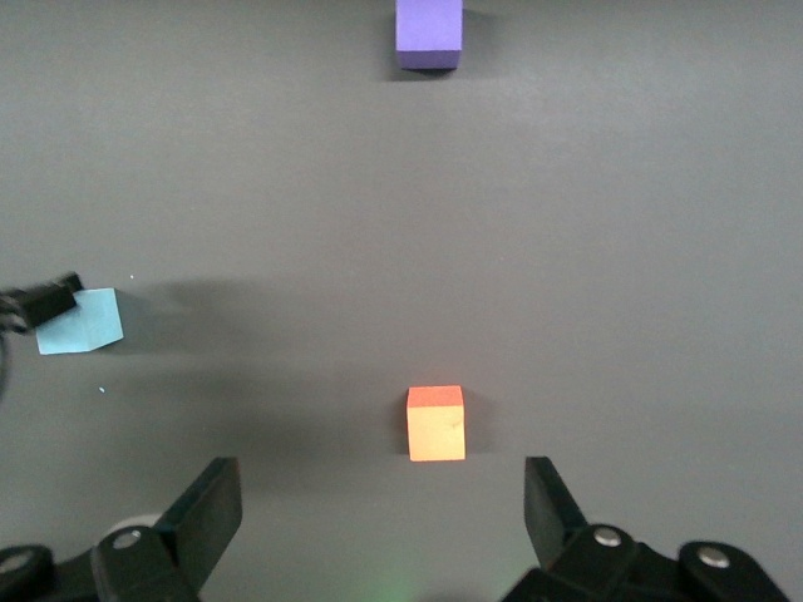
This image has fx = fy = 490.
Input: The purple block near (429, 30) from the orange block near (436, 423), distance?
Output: 39.5 centimeters
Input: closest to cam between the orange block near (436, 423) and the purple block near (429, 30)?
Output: the purple block
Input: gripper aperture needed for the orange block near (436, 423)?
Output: 6.3 centimeters
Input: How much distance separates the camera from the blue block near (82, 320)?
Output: 52.4 centimeters
